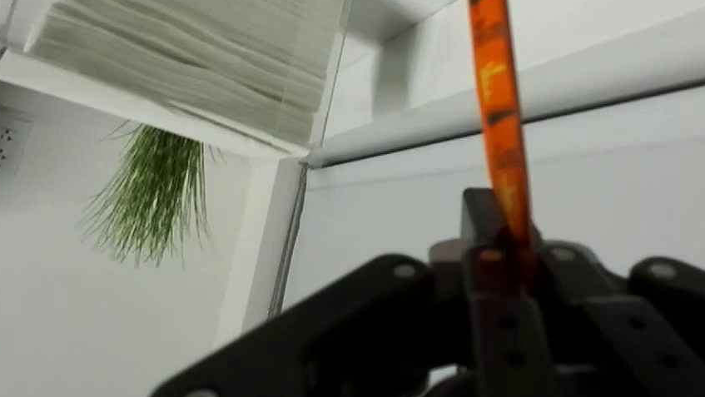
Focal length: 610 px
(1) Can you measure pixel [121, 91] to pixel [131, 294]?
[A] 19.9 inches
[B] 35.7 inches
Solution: [B]
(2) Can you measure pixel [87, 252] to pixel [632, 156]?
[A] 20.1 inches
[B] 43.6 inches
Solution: [B]
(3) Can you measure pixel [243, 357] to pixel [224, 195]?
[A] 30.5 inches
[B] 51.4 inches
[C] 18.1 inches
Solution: [B]
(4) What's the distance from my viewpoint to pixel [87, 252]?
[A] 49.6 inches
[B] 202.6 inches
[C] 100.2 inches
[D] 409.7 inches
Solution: [A]
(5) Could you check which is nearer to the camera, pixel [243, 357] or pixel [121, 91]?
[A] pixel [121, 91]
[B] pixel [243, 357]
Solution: [B]
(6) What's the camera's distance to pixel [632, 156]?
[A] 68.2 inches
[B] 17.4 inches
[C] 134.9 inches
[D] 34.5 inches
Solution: [B]
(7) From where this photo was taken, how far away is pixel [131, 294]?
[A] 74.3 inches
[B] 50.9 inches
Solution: [B]
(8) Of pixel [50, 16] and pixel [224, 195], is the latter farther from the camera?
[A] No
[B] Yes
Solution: [B]
